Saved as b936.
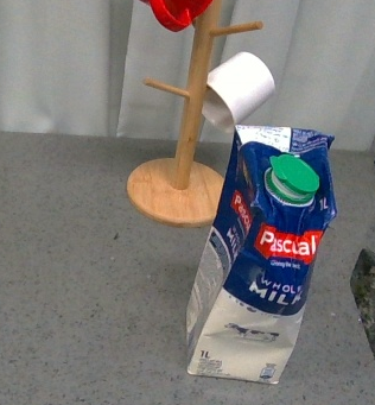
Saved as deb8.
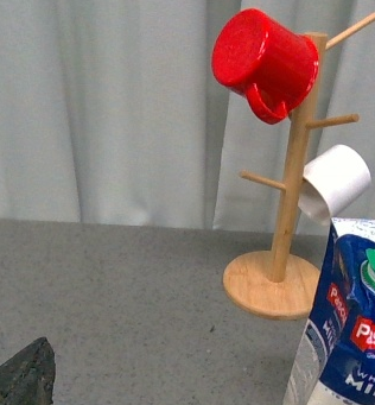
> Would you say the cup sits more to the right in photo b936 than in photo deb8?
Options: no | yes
no
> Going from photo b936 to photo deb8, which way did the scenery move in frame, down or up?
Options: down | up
down
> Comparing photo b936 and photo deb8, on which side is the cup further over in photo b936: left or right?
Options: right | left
left
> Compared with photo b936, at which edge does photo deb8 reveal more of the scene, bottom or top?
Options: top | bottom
top
